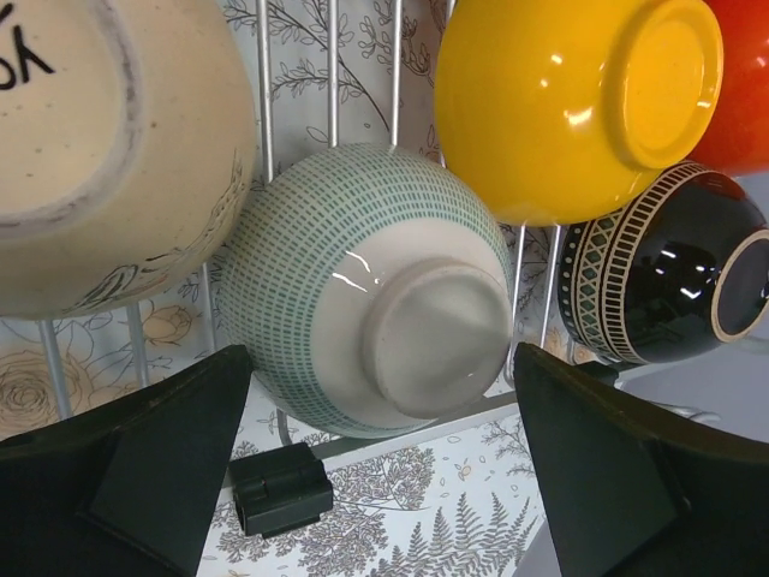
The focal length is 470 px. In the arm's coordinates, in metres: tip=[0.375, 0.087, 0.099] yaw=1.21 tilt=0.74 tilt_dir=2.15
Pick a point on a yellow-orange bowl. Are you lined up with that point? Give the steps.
Yellow-orange bowl: pixel (565, 108)
Spot straight below the gripper: (380, 354)
Offset right in the picture ≈ 0.065 m
Offset up in the picture ≈ 0.075 m
Picture right, in the arm's axes = (cos(yaw), sin(yaw)) = (cos(1.21), sin(1.21)) = (0.353, 0.936)
Picture up, in the arm's axes = (-sin(yaw), cos(yaw)) = (-0.936, 0.353)
Move = offset right × picture right + offset up × picture up = 0.065 × (0.353, 0.936) + 0.075 × (-0.936, 0.353) = (-0.047, 0.087) m
New position = tip + move = (0.375, 0.087) + (-0.047, 0.087) = (0.328, 0.174) m
Distance to move = √((-0.047)² + 0.087²) = 0.099 m
Lined up (within 0.02 m)? 0.099 ≥ 0.02, so no
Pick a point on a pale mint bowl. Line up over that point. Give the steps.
Pale mint bowl: pixel (361, 301)
Spot straight below the gripper: (380, 354)
Offset right in the picture ≈ -0.010 m
Offset up in the picture ≈ 0.022 m
Picture right, in the arm's axes = (cos(yaw), sin(yaw)) = (cos(1.21), sin(1.21)) = (0.353, 0.936)
Picture up, in the arm's axes = (-sin(yaw), cos(yaw)) = (-0.936, 0.353)
Move = offset right × picture right + offset up × picture up = -0.010 × (0.353, 0.936) + 0.022 × (-0.936, 0.353) = (-0.024, -0.002) m
New position = tip + move = (0.375, 0.087) + (-0.024, -0.002) = (0.351, 0.085) m
Distance to move = √((-0.024)² + (-0.002)²) = 0.024 m
Lined up before the move (within 0.02 m)? 0.024 ≥ 0.02, so no
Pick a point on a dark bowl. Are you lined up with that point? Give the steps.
Dark bowl: pixel (655, 283)
Spot straight below the gripper: (380, 354)
Offset right in the picture ≈ 0.138 m
Offset up in the picture ≈ 0.005 m
Picture right, in the arm's axes = (cos(yaw), sin(yaw)) = (cos(1.21), sin(1.21)) = (0.353, 0.936)
Picture up, in the arm's axes = (-sin(yaw), cos(yaw)) = (-0.936, 0.353)
Move = offset right × picture right + offset up × picture up = 0.138 × (0.353, 0.936) + 0.005 × (-0.936, 0.353) = (0.044, 0.131) m
New position = tip + move = (0.375, 0.087) + (0.044, 0.131) = (0.419, 0.218) m
Distance to move = √(0.044² + 0.131²) = 0.138 m
Lined up (within 0.02 m)? 0.138 ≥ 0.02, so no
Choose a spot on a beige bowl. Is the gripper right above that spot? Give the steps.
Beige bowl: pixel (109, 156)
Spot straight below the gripper: (380, 354)
Offset right in the picture ≈ -0.066 m
Offset up in the picture ≈ 0.061 m
Picture right, in the arm's axes = (cos(yaw), sin(yaw)) = (cos(1.21), sin(1.21)) = (0.353, 0.936)
Picture up, in the arm's axes = (-sin(yaw), cos(yaw)) = (-0.936, 0.353)
Move = offset right × picture right + offset up × picture up = -0.066 × (0.353, 0.936) + 0.061 × (-0.936, 0.353) = (-0.080, -0.040) m
New position = tip + move = (0.375, 0.087) + (-0.080, -0.040) = (0.295, 0.047) m
Distance to move = √((-0.080)² + (-0.040)²) = 0.089 m
Lined up (within 0.02 m)? 0.089 ≥ 0.02, so no
